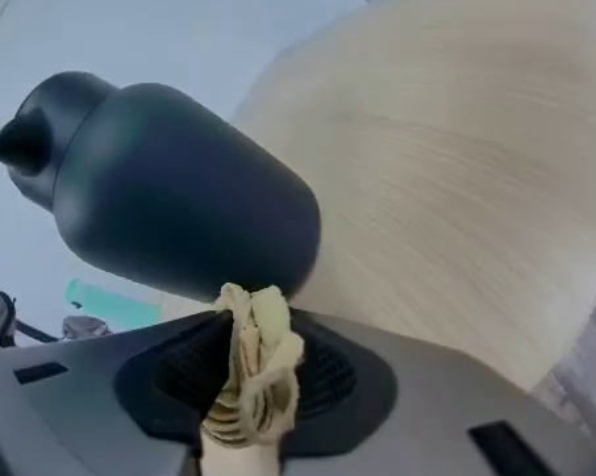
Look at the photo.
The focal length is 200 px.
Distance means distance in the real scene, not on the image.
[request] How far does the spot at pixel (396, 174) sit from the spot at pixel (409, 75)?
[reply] 0.130 metres.
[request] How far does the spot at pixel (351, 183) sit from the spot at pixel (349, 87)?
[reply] 0.170 metres.
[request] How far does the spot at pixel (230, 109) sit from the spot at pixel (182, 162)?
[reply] 0.916 metres.
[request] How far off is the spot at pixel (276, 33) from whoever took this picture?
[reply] 0.642 metres.
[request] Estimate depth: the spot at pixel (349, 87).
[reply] 0.236 metres.
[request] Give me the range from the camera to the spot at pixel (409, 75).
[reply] 0.167 metres.
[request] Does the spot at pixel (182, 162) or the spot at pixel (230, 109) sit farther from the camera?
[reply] The spot at pixel (230, 109).
